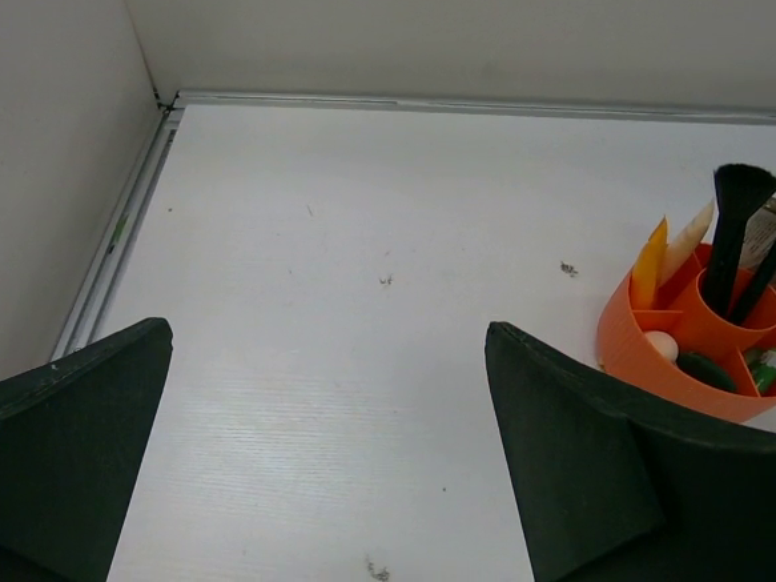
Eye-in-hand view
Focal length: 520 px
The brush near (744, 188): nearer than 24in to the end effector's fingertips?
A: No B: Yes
B: Yes
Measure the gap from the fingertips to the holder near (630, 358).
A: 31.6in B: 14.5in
B: 14.5in
